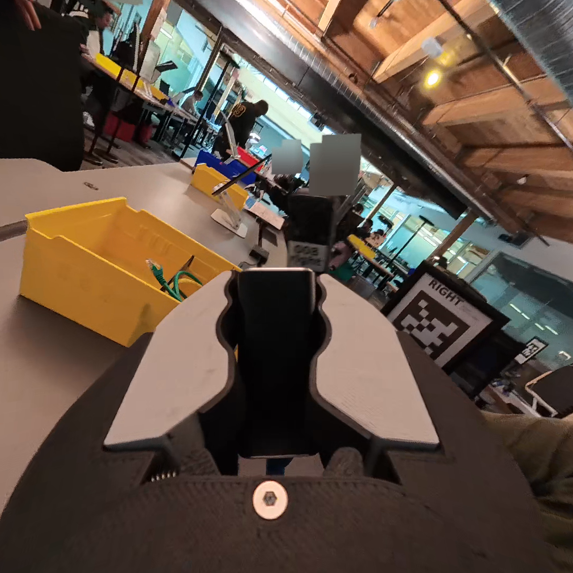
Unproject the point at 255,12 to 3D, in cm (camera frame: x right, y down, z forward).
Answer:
(-52.7, -438.3, 486.6)

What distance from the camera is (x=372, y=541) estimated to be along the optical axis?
44mm

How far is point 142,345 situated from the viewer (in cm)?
8.6

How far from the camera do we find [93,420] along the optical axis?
65 millimetres

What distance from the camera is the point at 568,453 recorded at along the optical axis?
375 millimetres

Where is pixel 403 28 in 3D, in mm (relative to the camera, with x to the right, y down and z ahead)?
(1642, -3650, 4358)

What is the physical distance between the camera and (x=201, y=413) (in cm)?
6.6

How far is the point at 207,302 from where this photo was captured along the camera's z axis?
0.346 ft

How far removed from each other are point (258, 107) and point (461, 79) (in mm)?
3141

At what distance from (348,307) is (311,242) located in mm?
194

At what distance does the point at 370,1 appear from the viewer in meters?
4.274

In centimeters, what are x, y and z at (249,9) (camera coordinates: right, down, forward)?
(-61.4, -442.2, 486.4)

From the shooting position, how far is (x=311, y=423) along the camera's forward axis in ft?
0.247

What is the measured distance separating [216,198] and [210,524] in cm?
158.6

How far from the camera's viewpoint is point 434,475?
56mm

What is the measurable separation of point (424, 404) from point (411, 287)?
0.842 meters

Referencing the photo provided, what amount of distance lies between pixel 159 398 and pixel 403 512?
0.184 ft

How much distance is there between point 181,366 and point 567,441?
529 millimetres
